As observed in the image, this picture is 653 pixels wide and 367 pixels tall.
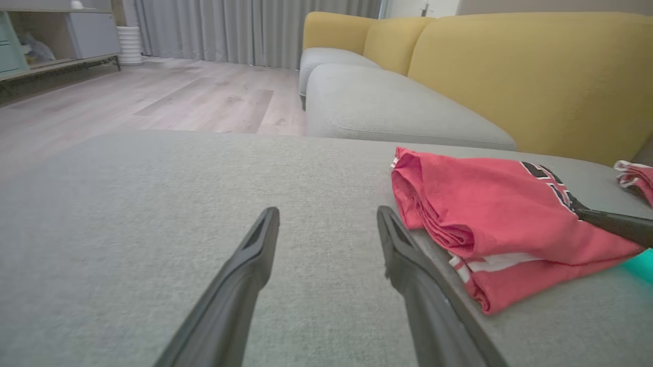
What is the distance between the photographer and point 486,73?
85.6cm

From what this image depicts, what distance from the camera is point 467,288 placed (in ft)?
0.580

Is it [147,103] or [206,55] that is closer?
[147,103]

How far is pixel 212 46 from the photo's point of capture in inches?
123.06

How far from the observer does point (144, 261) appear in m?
0.172

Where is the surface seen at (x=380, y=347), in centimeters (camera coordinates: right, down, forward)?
(3.2, 9.0, 14.4)

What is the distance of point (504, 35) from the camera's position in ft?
2.615

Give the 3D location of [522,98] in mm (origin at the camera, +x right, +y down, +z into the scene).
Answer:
(577, -283, 710)

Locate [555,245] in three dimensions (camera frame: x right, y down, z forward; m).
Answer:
(0.171, 0.039, 0.179)

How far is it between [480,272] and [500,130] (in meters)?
0.709

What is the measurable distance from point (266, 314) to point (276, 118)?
1570 mm

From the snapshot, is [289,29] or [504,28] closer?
[504,28]

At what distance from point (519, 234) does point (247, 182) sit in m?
0.243

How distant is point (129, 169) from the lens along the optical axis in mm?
270

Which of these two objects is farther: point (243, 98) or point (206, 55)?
point (206, 55)

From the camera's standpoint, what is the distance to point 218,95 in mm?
1898

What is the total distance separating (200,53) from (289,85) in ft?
5.295

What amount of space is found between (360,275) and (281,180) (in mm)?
137

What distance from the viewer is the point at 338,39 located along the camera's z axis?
2458mm

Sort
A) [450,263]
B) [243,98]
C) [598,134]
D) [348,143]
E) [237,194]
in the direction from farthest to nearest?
[243,98], [598,134], [348,143], [237,194], [450,263]

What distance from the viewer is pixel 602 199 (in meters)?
0.318

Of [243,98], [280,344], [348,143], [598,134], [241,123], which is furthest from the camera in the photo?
[243,98]

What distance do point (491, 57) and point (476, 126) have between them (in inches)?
14.62
